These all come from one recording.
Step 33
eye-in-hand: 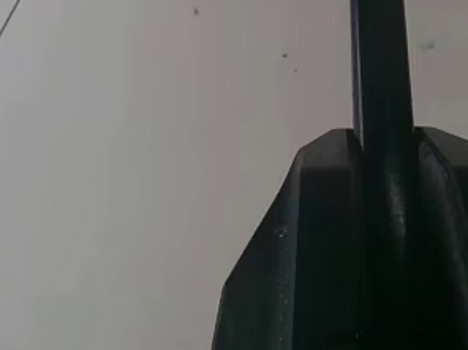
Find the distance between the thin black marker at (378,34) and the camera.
0.094 m
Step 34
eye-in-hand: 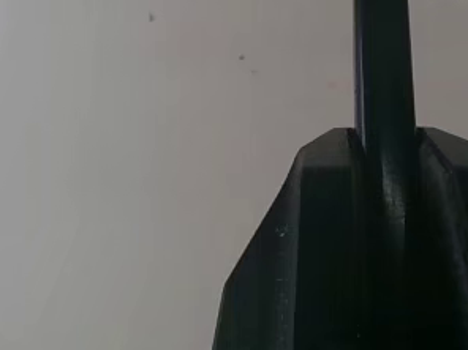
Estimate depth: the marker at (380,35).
0.092 m
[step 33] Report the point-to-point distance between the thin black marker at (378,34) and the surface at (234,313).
0.050 m
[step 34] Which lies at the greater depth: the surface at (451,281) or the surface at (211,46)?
the surface at (211,46)
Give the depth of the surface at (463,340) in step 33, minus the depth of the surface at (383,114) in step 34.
-0.024 m
